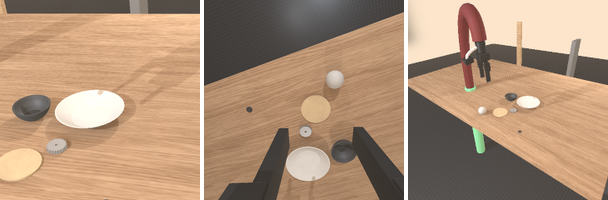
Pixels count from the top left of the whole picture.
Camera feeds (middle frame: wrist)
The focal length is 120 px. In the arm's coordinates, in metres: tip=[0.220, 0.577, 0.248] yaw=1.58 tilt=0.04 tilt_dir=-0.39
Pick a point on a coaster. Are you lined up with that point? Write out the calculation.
Coaster: at (316, 108)
Spot straight below the gripper: (315, 86)
Gap right in the image ≈ 0.002 m
Gap up in the image ≈ -0.073 m
Image right, in the arm's axes = (cos(yaw), sin(yaw)) = (cos(1.58), sin(1.58)) = (-0.009, 1.000)
Image up, in the arm's axes = (-sin(yaw), cos(yaw)) = (-1.000, -0.009)
Move = gap right × image right + gap up × image up = 0.002 × (-0.009, 1.000) + (-0.073) × (-1.000, -0.009) = (0.073, 0.003) m
New position = tip + move = (0.220, 0.577) + (0.073, 0.003) = (0.293, 0.580) m
Distance to move = √(0.073² + 0.003²) = 0.073 m
Lined up (within 0.02 m)? 0.073 ≥ 0.02, so no
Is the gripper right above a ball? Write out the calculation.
Ball: at (335, 79)
Spot straight below the gripper: (315, 86)
Gap right in the image ≈ 0.050 m
Gap up in the image ≈ 0.029 m
Image right, in the arm's axes = (cos(yaw), sin(yaw)) = (cos(1.58), sin(1.58)) = (-0.009, 1.000)
Image up, in the arm's axes = (-sin(yaw), cos(yaw)) = (-1.000, -0.009)
Move = gap right × image right + gap up × image up = 0.050 × (-0.009, 1.000) + 0.029 × (-1.000, -0.009) = (-0.029, 0.050) m
New position = tip + move = (0.220, 0.577) + (-0.029, 0.050) = (0.191, 0.627) m
Distance to move = √((-0.029)² + 0.050²) = 0.058 m
Lined up (within 0.02 m)? 0.058 ≥ 0.02, so no
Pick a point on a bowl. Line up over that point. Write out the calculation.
Bowl: at (343, 151)
Spot straight below the gripper: (315, 86)
Gap right in the image ≈ 0.103 m
Gap up in the image ≈ -0.245 m
Image right, in the arm's axes = (cos(yaw), sin(yaw)) = (cos(1.58), sin(1.58)) = (-0.009, 1.000)
Image up, in the arm's axes = (-sin(yaw), cos(yaw)) = (-1.000, -0.009)
Move = gap right × image right + gap up × image up = 0.103 × (-0.009, 1.000) + (-0.245) × (-1.000, -0.009) = (0.244, 0.105) m
New position = tip + move = (0.220, 0.577) + (0.244, 0.105) = (0.464, 0.682) m
Distance to move = √(0.244² + 0.105²) = 0.266 m
Lined up already (within 0.02 m)? 0.266 ≥ 0.02, so no
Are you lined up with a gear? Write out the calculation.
Gear: at (304, 129)
Spot straight below the gripper: (315, 86)
Gap right in the image ≈ -0.036 m
Gap up in the image ≈ -0.149 m
Image right, in the arm's axes = (cos(yaw), sin(yaw)) = (cos(1.58), sin(1.58)) = (-0.009, 1.000)
Image up, in the arm's axes = (-sin(yaw), cos(yaw)) = (-1.000, -0.009)
Move = gap right × image right + gap up × image up = -0.036 × (-0.009, 1.000) + (-0.149) × (-1.000, -0.009) = (0.149, -0.035) m
New position = tip + move = (0.220, 0.577) + (0.149, -0.035) = (0.369, 0.542) m
Distance to move = √(0.149² + (-0.035)²) = 0.153 m
Lined up (within 0.02 m)? 0.153 ≥ 0.02, so no
